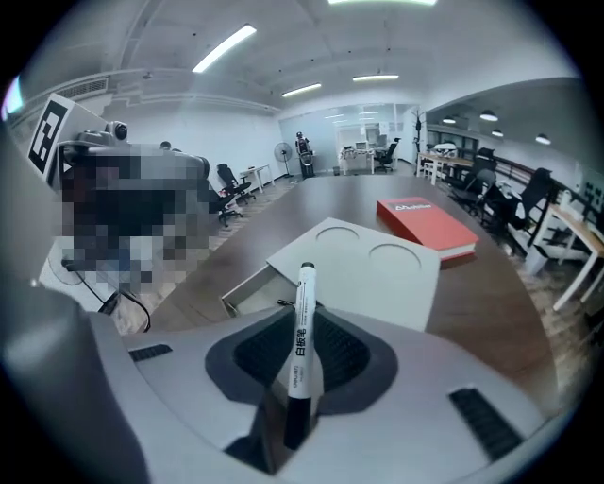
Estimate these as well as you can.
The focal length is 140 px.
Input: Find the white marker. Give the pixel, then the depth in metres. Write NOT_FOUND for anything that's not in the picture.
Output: (x=302, y=334), 0.10 m
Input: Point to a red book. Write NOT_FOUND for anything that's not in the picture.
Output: (x=425, y=226)
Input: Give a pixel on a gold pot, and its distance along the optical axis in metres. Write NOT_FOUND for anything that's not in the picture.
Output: NOT_FOUND
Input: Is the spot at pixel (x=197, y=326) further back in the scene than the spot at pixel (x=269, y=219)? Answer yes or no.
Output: No
